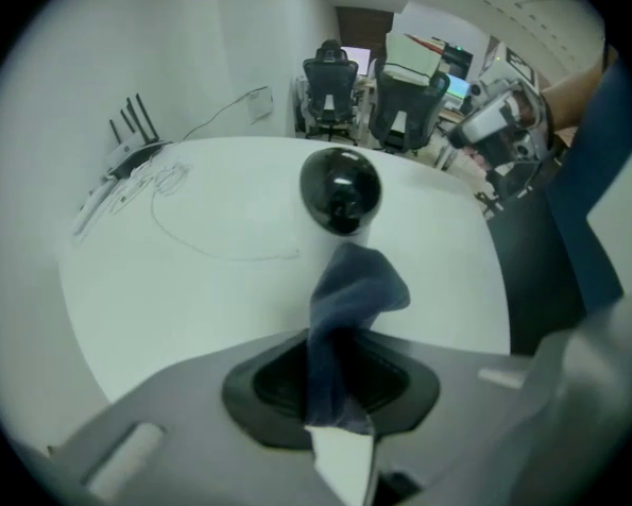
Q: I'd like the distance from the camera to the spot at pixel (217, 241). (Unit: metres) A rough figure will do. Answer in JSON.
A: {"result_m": 0.19}
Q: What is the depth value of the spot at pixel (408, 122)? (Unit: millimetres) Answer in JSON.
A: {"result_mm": 869}
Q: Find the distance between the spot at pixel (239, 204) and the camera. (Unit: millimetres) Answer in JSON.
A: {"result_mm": 220}
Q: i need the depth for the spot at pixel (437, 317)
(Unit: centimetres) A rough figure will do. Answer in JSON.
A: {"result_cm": 15}
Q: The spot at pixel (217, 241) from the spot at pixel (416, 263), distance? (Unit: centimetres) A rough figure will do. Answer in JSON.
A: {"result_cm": 25}
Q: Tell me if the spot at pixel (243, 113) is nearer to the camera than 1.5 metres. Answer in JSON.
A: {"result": true}
